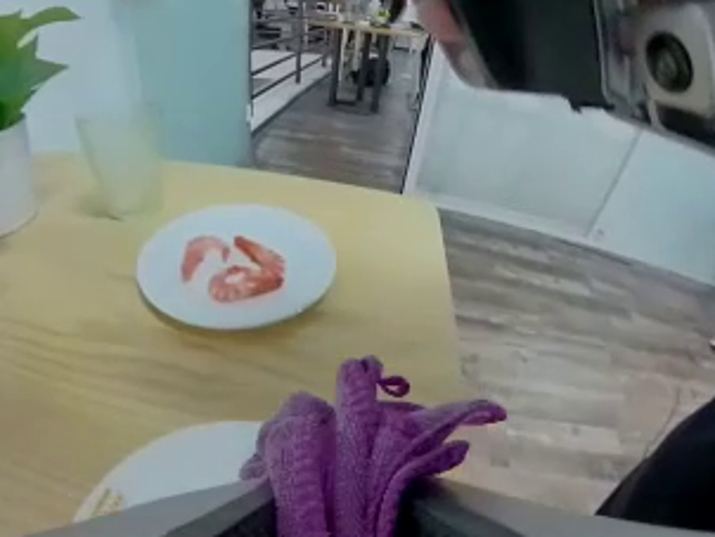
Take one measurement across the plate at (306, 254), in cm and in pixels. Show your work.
Physical size ≈ 14.9 cm
Edges: (138, 267), (335, 267)
Apparent size = 335 − 138 = 197 px
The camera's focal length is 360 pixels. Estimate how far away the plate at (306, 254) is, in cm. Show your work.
Distance from the camera = focal length × physical size ÷ apparent size = 360 × 14.9 ÷ 197 = 27.2 cm
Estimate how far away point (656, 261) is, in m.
1.737
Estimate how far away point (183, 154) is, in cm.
122.5
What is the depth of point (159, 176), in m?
0.309
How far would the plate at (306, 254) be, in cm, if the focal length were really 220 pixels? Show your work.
Distance from the camera = focal length × physical size ÷ apparent size = 220 × 14.9 ÷ 197 = 16.6 cm
